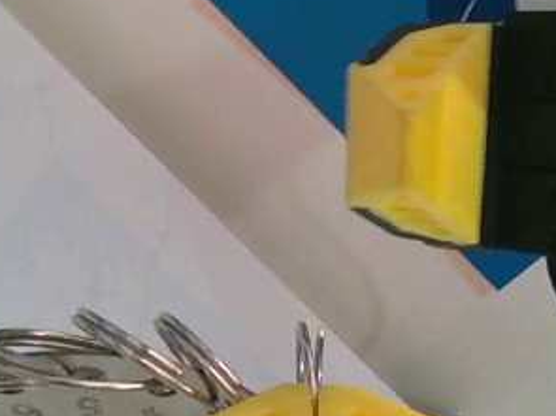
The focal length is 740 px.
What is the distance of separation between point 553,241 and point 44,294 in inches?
14.46

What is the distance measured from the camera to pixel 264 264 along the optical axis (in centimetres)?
78.0

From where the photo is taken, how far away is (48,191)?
22.00 inches

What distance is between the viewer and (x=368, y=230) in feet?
2.435

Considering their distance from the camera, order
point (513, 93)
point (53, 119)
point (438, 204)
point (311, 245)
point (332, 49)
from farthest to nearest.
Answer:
1. point (311, 245)
2. point (332, 49)
3. point (53, 119)
4. point (513, 93)
5. point (438, 204)

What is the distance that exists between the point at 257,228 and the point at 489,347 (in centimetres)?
26.3

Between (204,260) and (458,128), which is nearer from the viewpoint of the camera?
(458,128)

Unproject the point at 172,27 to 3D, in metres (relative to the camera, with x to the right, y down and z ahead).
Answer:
(-0.104, -0.179, 0.726)

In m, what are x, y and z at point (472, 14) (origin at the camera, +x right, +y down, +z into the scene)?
(0.176, -0.176, 0.652)

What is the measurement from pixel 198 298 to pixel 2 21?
314mm

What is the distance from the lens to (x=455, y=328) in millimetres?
752

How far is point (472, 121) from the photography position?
0.178 m

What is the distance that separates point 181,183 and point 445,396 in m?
0.350

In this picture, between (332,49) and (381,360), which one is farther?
(381,360)

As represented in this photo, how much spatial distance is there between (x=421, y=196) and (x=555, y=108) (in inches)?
2.76

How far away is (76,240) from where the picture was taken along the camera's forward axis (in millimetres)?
545

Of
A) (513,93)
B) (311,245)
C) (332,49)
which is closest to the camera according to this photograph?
(513,93)

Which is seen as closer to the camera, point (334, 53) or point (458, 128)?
point (458, 128)

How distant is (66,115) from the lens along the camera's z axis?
2.108 ft

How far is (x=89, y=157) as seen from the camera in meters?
0.626

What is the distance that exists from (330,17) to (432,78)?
54.4 cm

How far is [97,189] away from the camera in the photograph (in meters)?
0.602

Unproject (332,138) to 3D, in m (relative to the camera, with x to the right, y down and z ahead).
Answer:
(0.054, -0.069, 0.721)
